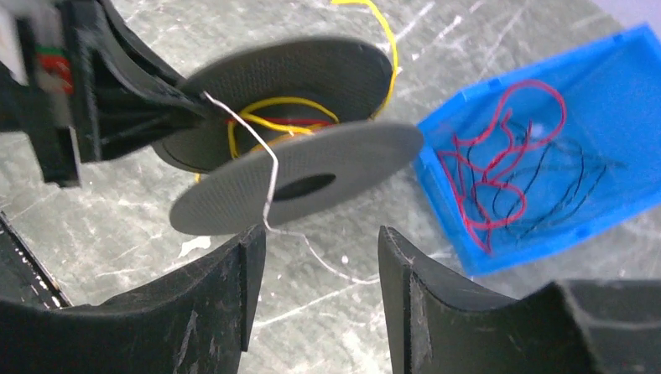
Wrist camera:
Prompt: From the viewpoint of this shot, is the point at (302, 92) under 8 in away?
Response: no

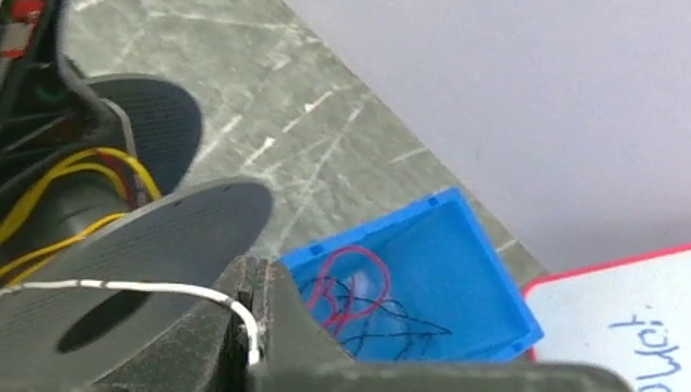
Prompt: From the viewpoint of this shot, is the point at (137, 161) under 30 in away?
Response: yes

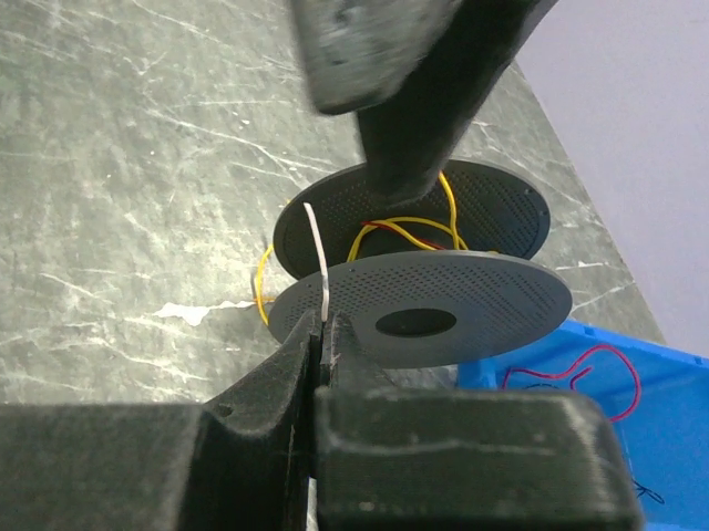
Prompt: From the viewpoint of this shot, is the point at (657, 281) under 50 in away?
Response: yes

